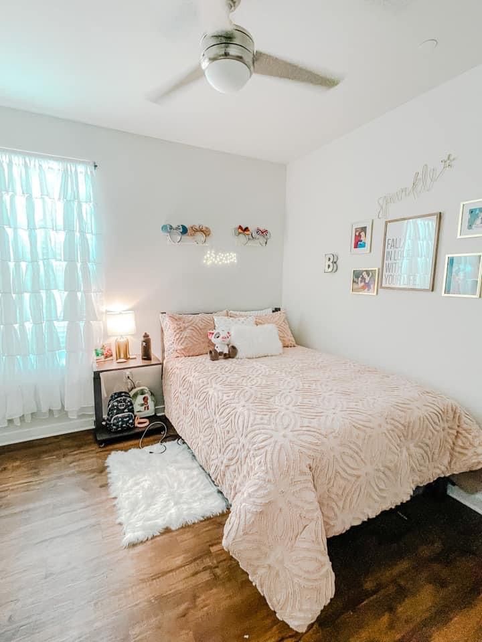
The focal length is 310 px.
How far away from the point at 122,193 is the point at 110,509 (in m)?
2.47

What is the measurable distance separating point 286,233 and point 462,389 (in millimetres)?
2374

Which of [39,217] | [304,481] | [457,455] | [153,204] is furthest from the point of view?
[153,204]

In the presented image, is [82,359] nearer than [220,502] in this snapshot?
No

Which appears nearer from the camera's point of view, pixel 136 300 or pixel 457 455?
pixel 457 455

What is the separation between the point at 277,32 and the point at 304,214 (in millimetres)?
1847

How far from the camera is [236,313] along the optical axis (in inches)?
125

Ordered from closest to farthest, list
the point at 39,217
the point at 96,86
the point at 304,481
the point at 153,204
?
the point at 304,481 → the point at 96,86 → the point at 39,217 → the point at 153,204

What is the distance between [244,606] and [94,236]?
2.68 metres

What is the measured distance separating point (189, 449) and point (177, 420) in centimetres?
24

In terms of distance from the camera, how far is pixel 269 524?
120 centimetres

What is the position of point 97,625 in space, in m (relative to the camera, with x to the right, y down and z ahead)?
(-0.57, 1.20, 1.24)

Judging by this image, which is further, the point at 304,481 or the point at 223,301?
the point at 223,301

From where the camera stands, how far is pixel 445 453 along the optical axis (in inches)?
68.2

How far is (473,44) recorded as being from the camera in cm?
167

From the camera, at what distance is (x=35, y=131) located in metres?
2.46

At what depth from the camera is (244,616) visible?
4.22 ft

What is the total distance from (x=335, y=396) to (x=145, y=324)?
1.97 meters

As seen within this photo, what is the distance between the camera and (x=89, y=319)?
268 centimetres

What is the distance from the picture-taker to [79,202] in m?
2.58

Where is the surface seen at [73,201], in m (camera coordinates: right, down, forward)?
(-1.36, -0.98, 2.56)

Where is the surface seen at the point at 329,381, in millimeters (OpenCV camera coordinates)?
(578, 398, 2061)

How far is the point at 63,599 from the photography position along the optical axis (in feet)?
4.40
